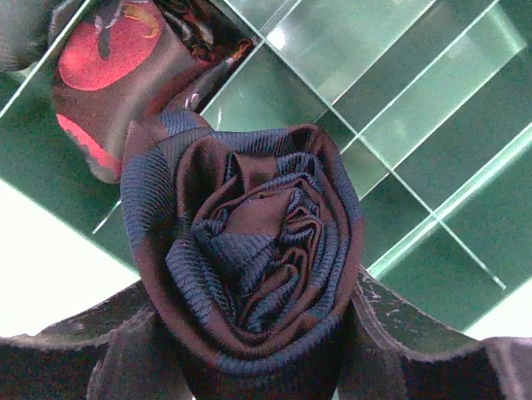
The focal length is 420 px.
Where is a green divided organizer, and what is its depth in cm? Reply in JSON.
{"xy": [476, 76], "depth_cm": 25.7}
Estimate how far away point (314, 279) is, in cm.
9.3
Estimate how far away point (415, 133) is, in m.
0.27
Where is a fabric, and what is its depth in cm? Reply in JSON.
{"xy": [157, 48], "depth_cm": 16.1}
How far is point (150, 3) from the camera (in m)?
0.16
